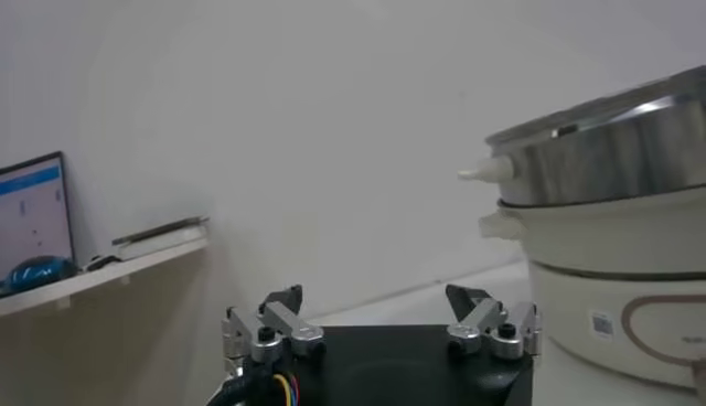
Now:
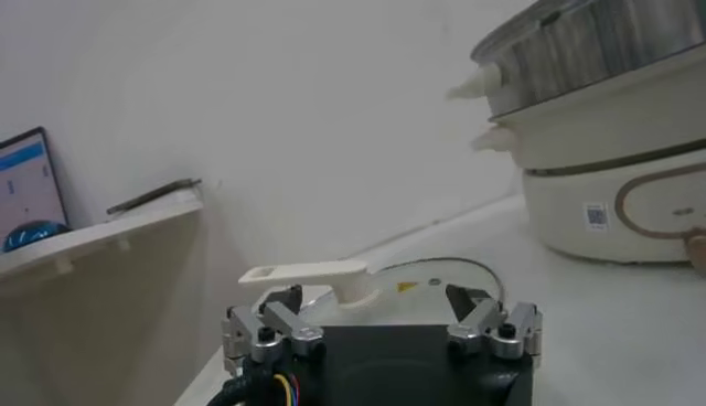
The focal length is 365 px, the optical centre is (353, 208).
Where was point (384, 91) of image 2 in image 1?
[397, 147]
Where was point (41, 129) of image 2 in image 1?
[60, 154]
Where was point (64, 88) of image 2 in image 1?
[87, 117]
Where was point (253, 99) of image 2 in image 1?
[268, 144]
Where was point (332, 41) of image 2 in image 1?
[350, 96]
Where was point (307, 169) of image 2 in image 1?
[314, 216]
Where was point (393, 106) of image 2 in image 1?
[404, 163]
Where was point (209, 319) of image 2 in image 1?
[201, 357]
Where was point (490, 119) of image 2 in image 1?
[499, 204]
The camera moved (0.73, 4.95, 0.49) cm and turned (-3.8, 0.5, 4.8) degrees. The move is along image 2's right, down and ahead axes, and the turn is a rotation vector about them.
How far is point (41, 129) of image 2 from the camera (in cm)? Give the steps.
In image 1: (60, 154)
Lens distortion: small
Corrected for the turn = (60, 154) rotated by (3.8, -0.5, -4.8) degrees = (47, 154)
Disparity in y = 154 - 129 = 25 px
Pixels from centre = 154 - 208 = -54 px
Depth = (focal length · move down - pixels from centre · move ahead) / disparity = (365 · 4.95 - (-54) · 0.49) / 25 = (1806.75 - (-26.46)) / 25 = 1833.21 / 25 = 73.3 cm
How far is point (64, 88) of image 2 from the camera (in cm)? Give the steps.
In image 1: (87, 117)
Lens distortion: small
Corrected for the turn = (87, 117) rotated by (3.8, -0.5, -4.8) degrees = (70, 114)
Disparity in y = 114 - 88 = 26 px
Pixels from centre = 114 - 208 = -94 px
Depth = (focal length · move down - pixels from centre · move ahead) / disparity = (365 · 4.95 - (-94) · 0.49) / 26 = (1806.75 - (-46.06)) / 26 = 1852.81 / 26 = 71.3 cm
